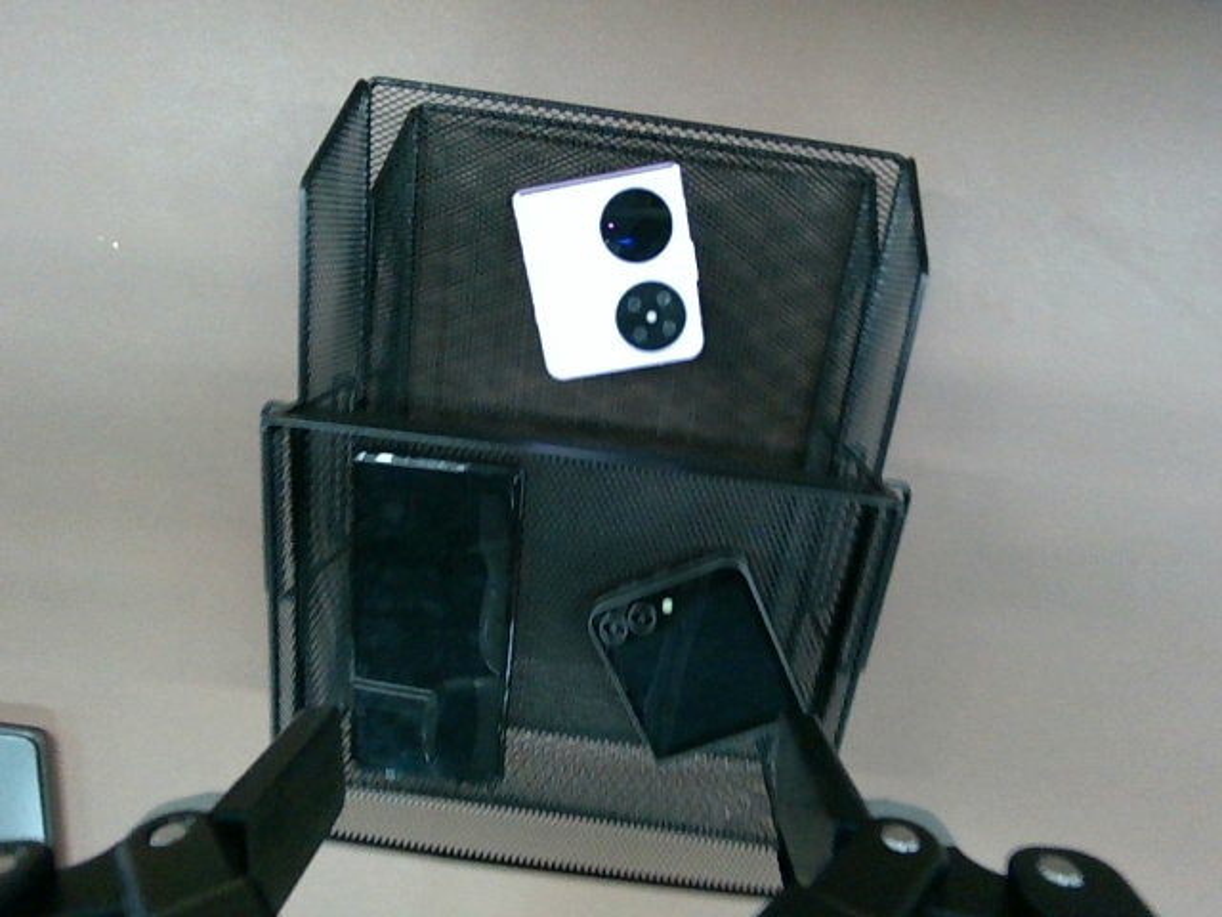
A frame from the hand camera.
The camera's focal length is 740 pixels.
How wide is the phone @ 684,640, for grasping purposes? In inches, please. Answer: 2.8
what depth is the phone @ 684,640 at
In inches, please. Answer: 12.4
